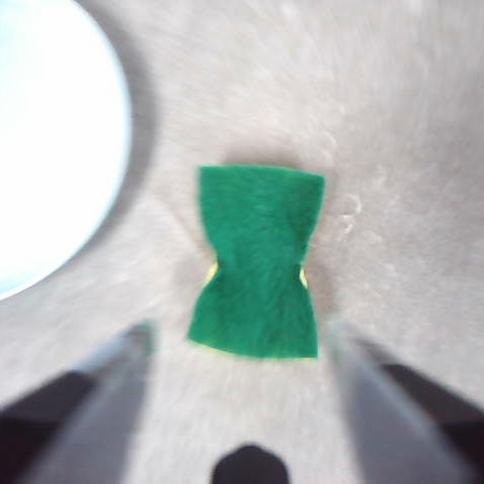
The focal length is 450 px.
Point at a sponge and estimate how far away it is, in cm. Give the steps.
Pixel: (253, 312)
Edges: (252, 356), (260, 166)
Apparent size = sqrt((260 - 252)**2 + (356 - 166)**2) = 190 px
Real size ~ 9.6 cm
Depth = focal length * real size / apparent size = 450 * 9.6 / 190 = 22.7 cm
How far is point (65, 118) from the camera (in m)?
0.27
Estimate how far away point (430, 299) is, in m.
0.26
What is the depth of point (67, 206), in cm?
26.5
